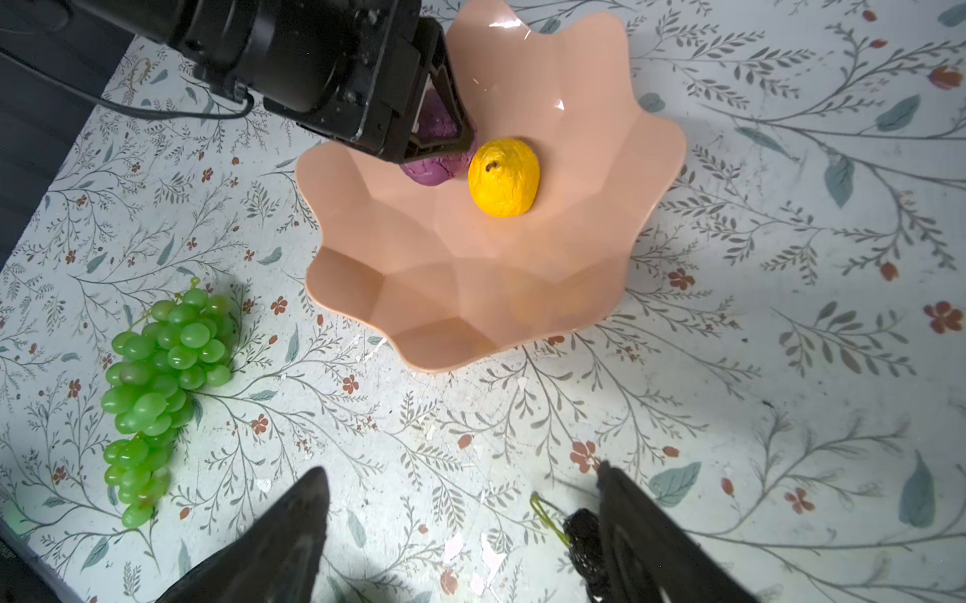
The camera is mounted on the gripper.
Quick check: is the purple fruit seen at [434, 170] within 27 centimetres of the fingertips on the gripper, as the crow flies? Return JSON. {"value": true}
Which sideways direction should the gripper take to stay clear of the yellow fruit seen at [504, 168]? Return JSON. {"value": "left"}
